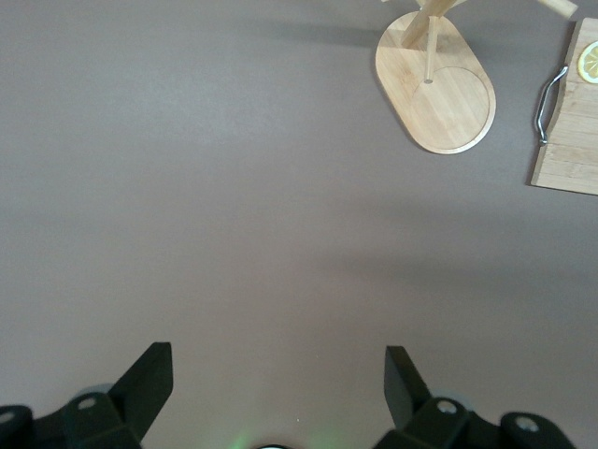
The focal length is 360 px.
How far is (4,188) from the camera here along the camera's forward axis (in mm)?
611

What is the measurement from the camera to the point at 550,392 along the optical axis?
646 millimetres

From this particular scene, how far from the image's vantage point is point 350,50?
0.545m

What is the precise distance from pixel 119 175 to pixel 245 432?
0.526 m

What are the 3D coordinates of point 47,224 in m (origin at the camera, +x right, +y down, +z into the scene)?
(-0.441, -0.006, 0.621)

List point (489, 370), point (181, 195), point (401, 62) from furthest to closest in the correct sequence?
point (489, 370) → point (181, 195) → point (401, 62)

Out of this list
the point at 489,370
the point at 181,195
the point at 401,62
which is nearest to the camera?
the point at 401,62

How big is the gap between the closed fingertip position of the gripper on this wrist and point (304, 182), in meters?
0.446

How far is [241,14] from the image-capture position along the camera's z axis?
1.776 ft

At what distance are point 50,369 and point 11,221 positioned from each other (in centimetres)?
28.6

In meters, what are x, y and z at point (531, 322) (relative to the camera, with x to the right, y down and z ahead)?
(0.396, 0.162, 0.621)

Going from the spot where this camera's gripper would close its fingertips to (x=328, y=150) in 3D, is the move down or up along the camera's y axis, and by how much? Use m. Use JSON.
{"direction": "up", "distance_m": 0.187}

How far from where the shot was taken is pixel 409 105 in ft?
1.804

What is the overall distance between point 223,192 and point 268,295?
192 millimetres

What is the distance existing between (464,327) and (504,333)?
0.070 meters

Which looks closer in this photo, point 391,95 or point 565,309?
point 391,95

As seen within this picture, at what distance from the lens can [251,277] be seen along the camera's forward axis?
24.62 inches

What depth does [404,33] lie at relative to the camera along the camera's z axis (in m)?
0.515

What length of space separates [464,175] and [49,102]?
2.219ft

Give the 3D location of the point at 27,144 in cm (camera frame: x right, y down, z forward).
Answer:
(-45.4, -13.9, 59.4)

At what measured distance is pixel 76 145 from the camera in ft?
1.939

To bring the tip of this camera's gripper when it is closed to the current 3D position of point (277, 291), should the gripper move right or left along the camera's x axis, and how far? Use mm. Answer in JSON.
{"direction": "left", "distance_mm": 31}

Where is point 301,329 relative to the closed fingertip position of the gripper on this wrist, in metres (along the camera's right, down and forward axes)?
(0.009, 0.117, 0.478)

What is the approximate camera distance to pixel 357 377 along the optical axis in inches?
25.84

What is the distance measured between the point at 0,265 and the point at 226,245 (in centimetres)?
41.2

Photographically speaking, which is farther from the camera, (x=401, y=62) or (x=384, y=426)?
(x=384, y=426)
